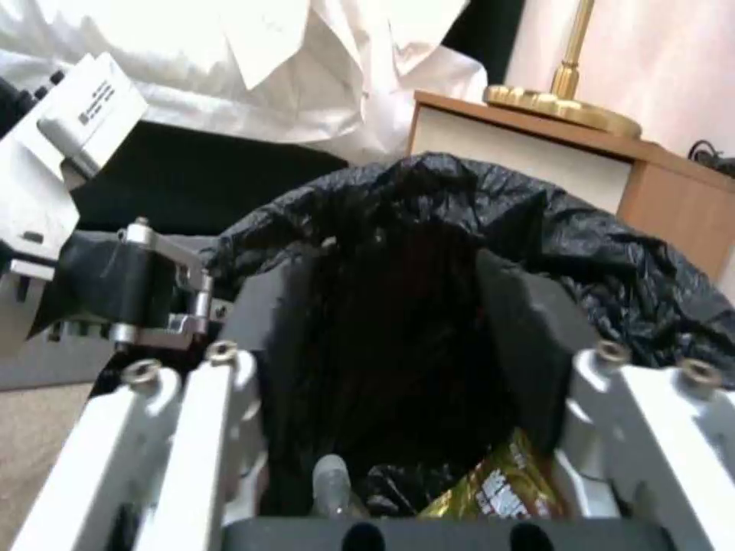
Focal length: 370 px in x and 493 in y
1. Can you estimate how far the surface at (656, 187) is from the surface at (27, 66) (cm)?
The distance is about 73.0 cm.
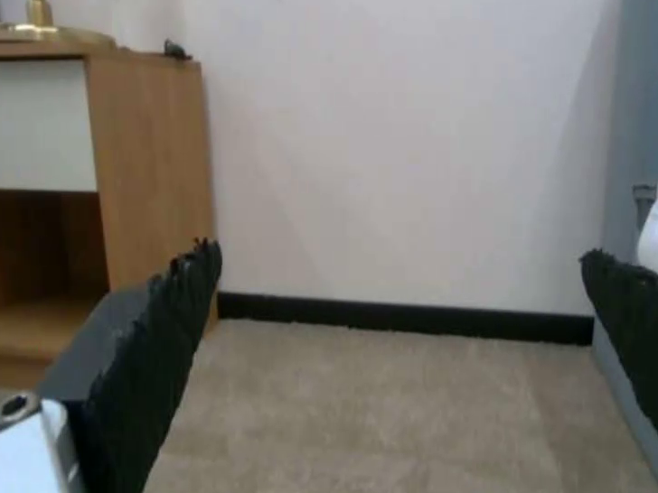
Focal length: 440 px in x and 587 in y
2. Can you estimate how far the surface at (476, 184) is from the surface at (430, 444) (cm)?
The distance is about 42.7 cm.
